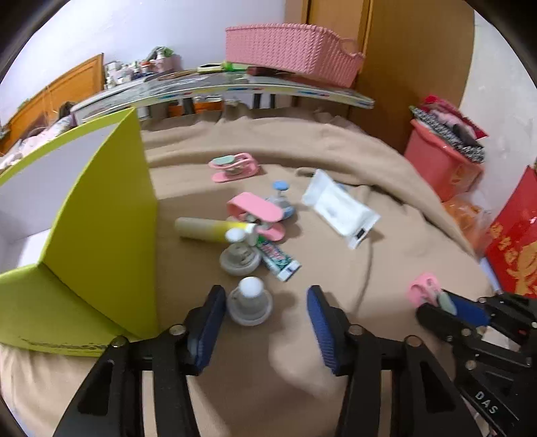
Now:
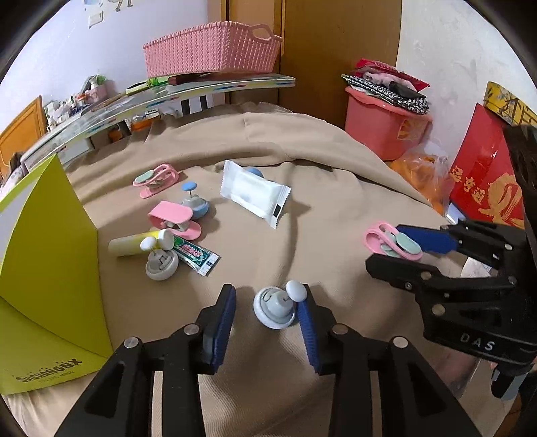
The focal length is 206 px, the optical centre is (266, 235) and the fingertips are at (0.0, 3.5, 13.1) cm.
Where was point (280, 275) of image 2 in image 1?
[358, 298]
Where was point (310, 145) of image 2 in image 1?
[388, 175]
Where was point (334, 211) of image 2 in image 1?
[403, 244]
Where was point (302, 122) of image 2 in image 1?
[379, 147]
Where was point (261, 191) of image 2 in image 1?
[350, 211]
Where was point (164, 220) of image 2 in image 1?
[247, 212]
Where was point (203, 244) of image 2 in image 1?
[284, 248]
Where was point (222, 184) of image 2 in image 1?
[306, 191]
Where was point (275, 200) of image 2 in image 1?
[361, 223]
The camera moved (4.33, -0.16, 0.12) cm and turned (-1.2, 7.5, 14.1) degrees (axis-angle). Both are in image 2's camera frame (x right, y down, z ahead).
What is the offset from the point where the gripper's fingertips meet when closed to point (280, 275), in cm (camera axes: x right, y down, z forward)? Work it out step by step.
Same point in image 1: (358, 298)
Lens distortion: too large to triangulate
Depth ≈ 13.5 cm
Right of the camera = (x − centre x) × depth / focal length = (280 − 266) × 13.5 / 206 = 0.9 cm
Down from the camera = (y − centre y) × depth / focal length = (275 − 235) × 13.5 / 206 = 2.6 cm
Offset = (right, down, depth) − fingertips = (0.9, 2.6, 13.5) − (0.0, 3.5, 13.1) = (0.9, -0.9, 0.4) cm
If I closed now, would that point be between the fingertips? maybe
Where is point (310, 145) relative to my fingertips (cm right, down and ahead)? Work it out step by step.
Same point in image 1: (388, 175)
Lens distortion: too large to triangulate
Depth ≈ 22.0 cm
Right of the camera ≈ 5.1 cm
Down from the camera ≈ -10.5 cm
Offset = (right, down, depth) − fingertips = (5.1, -10.5, 22.0) − (0.0, 3.5, 13.1) = (5.1, -14.0, 8.9) cm
If I closed now, would that point be between the fingertips? no
